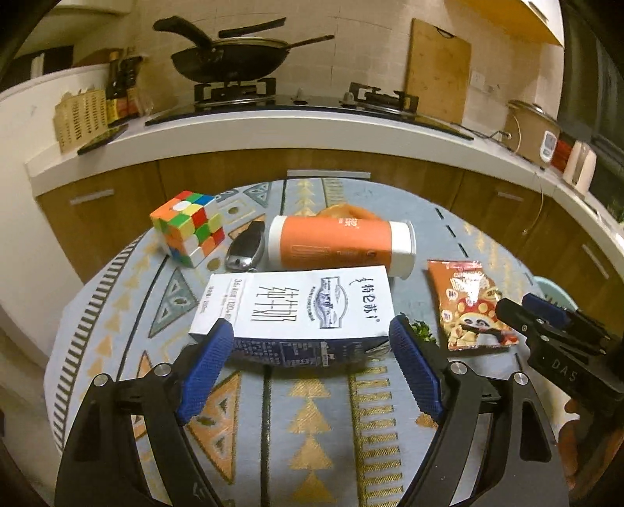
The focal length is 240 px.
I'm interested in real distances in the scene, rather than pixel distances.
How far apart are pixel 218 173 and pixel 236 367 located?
0.32m

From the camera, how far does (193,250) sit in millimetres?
224

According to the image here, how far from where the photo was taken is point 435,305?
207mm

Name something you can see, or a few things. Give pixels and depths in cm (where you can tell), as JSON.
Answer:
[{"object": "black car key", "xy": [246, 250], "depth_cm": 23.4}, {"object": "orange paper cup", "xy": [335, 242], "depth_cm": 18.3}, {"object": "wok", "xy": [230, 59]}]

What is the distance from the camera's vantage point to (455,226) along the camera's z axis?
1.002 feet

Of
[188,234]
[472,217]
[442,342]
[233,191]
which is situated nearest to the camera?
[442,342]

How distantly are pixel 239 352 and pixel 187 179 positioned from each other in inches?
13.18

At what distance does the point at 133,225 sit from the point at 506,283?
0.63 m

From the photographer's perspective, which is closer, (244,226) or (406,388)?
(406,388)

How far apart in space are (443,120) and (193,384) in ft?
3.82

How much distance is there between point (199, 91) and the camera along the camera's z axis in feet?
1.58

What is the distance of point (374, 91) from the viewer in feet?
1.83

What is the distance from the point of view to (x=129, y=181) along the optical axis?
0.32 meters

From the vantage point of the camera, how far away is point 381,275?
153mm

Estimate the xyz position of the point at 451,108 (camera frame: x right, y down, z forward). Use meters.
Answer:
(0.616, -0.665, 0.771)

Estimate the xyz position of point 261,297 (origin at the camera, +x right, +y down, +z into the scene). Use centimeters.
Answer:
(-3.3, 2.5, 15.4)

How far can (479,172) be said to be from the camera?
1.358ft

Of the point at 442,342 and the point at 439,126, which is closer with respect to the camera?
the point at 442,342
